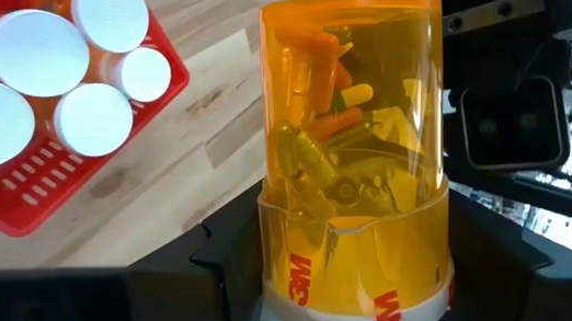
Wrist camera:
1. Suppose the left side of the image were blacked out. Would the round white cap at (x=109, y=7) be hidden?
yes
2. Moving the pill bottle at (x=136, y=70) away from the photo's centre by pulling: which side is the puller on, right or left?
left
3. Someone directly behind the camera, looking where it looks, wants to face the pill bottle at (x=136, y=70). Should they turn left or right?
left
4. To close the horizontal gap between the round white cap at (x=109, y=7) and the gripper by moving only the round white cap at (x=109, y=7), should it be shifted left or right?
right
